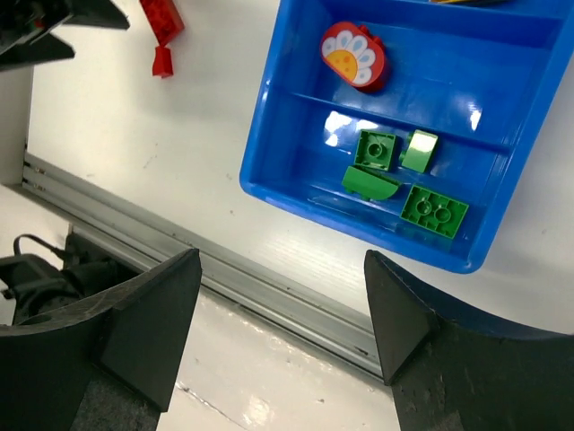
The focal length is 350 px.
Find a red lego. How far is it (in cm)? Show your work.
Pixel: (162, 67)
Opposite edges: (162, 47), (162, 77)
Apparent span = 77 - 47 = 30 px
Actual span ≈ 3.5 cm
Depth = focal length × actual span / apparent span = 350 × 3.5 / 30 = 40.8 cm
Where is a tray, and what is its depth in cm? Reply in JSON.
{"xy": [477, 74], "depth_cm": 28.8}
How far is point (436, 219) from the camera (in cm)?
29.3
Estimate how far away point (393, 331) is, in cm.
10.6
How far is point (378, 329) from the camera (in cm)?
12.3
